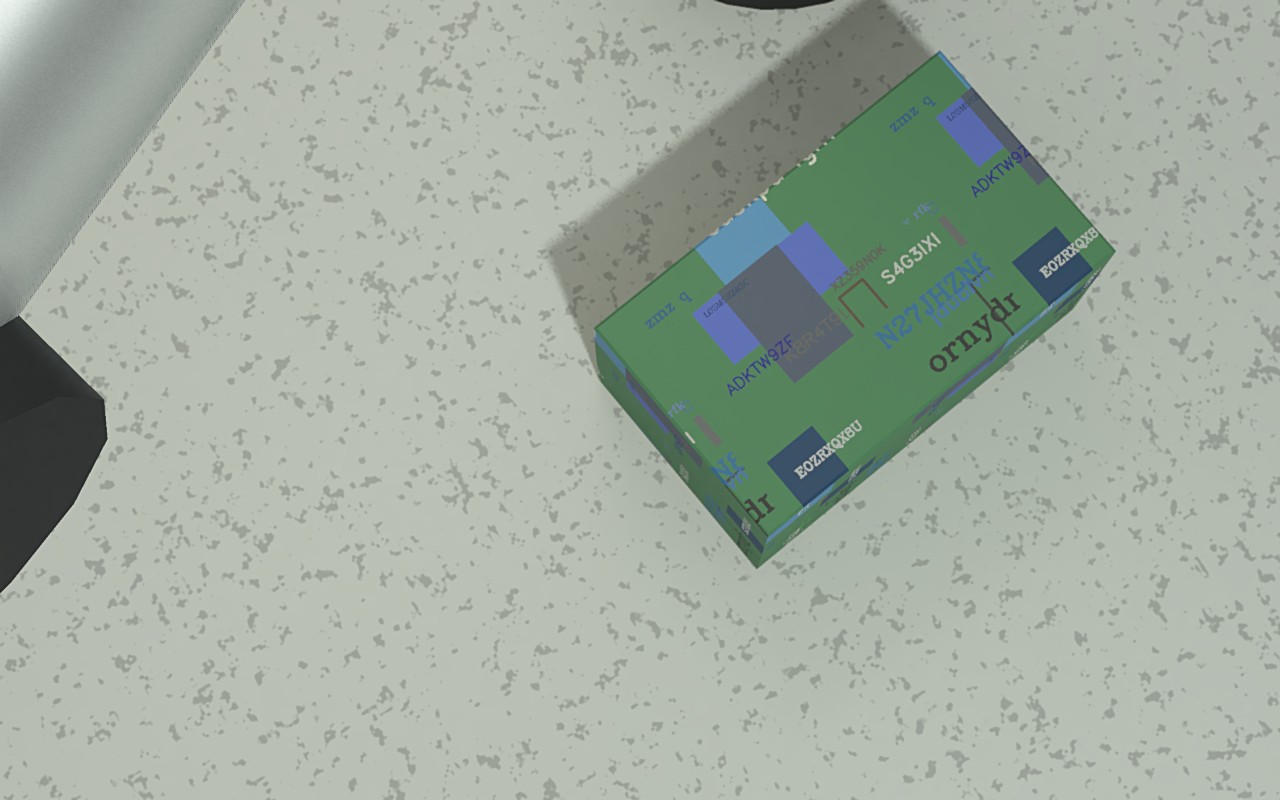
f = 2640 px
<question>What distance is pixel (34, 775) from the camera at?
[A] 114.2 centimetres
[B] 73.2 centimetres
[C] 178.0 centimetres
[D] 47.0 centimetres</question>
<answer>B</answer>
<question>What distance is pixel (440, 521) from the camera at?
[A] 30.4 centimetres
[B] 19.4 centimetres
[C] 74.4 centimetres
[D] 47.6 centimetres</question>
<answer>C</answer>
<question>What distance is pixel (847, 406) from the camera at?
[A] 67.6 centimetres
[B] 135.4 centimetres</question>
<answer>A</answer>
<question>What distance is the box at (848, 308) from the camera at?
[A] 31.7 centimetres
[B] 68.0 centimetres
[C] 14.8 centimetres
[D] 6.9 centimetres</question>
<answer>B</answer>
<question>What distance is pixel (133, 417) from the camera at?
[A] 75.0 centimetres
[B] 36.5 centimetres</question>
<answer>A</answer>
<question>What distance is pixel (787, 195) from the camera at?
[A] 147.5 centimetres
[B] 68.6 centimetres</question>
<answer>B</answer>
